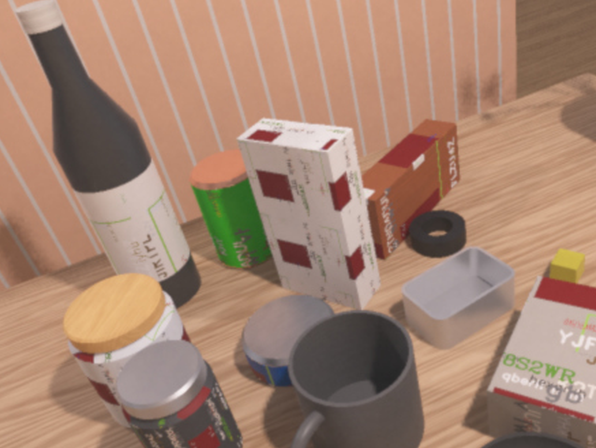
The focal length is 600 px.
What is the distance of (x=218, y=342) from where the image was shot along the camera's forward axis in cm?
57.6

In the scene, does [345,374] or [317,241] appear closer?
[345,374]

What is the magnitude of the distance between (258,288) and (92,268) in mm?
225

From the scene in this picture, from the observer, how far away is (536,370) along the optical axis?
1.317ft

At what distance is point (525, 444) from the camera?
0.394 meters

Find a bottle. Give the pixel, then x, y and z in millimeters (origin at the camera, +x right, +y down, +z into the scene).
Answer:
[109,164], at (-162, -51, 536)

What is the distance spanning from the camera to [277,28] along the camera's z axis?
2.901 ft

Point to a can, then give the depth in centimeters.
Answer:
(231, 209), 61.4 centimeters

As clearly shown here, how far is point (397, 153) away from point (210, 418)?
34.7 cm

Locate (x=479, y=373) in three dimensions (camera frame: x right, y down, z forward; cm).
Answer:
(14.7, 12.1, 47.6)

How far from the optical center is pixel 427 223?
2.069 feet

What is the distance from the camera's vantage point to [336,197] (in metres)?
0.495

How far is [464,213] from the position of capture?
65.5 cm

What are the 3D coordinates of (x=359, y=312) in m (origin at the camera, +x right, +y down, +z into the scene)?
(0.046, 0.066, 0.448)

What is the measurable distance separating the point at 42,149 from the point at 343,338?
58.4 centimetres

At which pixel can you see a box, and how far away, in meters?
[409, 182], 0.620 meters

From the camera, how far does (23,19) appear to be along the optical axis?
488 mm

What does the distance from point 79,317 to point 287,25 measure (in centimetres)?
56.6
